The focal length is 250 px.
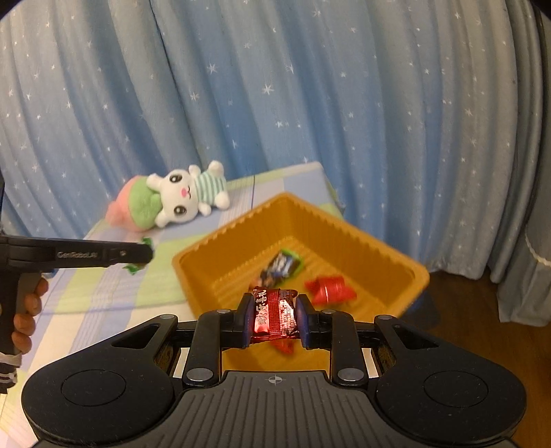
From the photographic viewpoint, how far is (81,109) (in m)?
0.59

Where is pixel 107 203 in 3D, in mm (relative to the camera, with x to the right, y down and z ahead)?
(-615, -130, 804)

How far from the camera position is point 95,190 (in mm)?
772

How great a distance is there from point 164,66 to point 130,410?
74.7 cm

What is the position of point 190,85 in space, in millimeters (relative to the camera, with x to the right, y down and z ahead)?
(-224, -411, 580)

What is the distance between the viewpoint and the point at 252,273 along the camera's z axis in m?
0.39

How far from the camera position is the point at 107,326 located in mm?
372

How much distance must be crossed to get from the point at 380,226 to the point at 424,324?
49.6cm

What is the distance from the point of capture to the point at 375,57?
1.829 ft

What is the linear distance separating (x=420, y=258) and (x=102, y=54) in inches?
53.79

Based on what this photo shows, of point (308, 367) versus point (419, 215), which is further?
point (419, 215)

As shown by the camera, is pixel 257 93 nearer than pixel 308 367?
No

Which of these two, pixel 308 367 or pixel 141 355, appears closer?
pixel 141 355

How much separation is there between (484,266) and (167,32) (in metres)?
1.53

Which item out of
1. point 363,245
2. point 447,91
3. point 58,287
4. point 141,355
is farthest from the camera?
point 447,91

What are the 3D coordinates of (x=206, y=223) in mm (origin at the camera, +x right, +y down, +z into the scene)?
(-149, -34, 553)

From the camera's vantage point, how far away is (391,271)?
0.846 feet

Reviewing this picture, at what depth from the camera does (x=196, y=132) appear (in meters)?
0.67

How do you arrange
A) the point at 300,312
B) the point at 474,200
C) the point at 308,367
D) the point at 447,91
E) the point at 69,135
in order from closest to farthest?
the point at 300,312 < the point at 308,367 < the point at 447,91 < the point at 69,135 < the point at 474,200

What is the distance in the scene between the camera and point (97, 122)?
0.63 m

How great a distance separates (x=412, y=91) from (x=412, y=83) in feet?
0.08

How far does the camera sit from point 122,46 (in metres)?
0.45

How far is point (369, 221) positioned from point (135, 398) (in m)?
0.96
